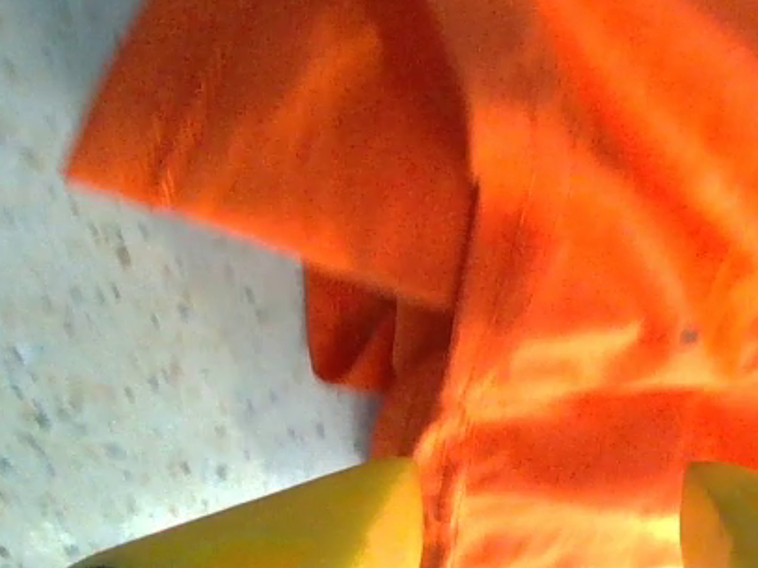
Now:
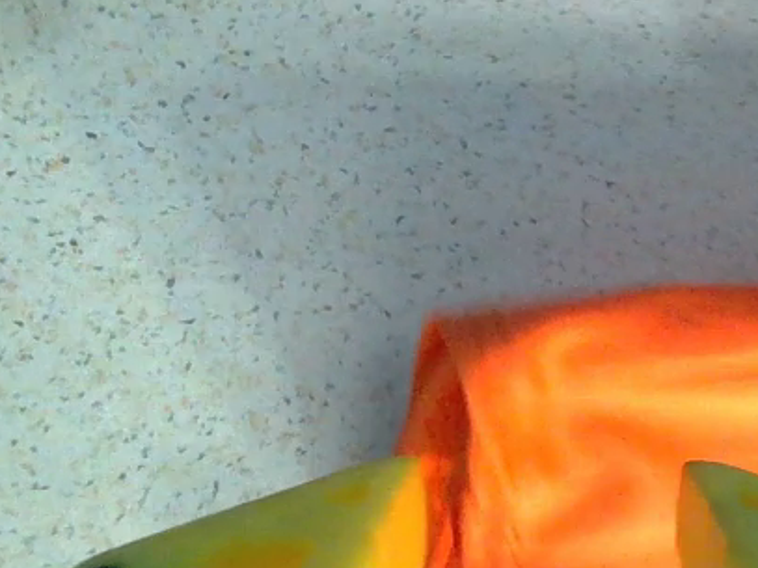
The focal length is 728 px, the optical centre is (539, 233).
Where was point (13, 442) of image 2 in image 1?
out of view
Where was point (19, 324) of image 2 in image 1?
out of view
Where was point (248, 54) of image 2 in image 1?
out of view
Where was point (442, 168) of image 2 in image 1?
out of view
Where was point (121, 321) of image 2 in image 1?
out of view
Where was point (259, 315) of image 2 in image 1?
out of view
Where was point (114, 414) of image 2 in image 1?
out of view
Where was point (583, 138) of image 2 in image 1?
out of view
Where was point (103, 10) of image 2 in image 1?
out of view
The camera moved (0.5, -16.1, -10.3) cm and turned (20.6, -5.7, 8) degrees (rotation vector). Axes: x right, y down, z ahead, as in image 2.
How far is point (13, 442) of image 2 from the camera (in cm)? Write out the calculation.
Match in image 1: out of view, so can't triangulate
Depth by eye: about 25.1 cm
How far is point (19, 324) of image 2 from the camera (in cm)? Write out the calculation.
Match in image 1: out of view, so can't triangulate
Depth by eye: about 25.9 cm
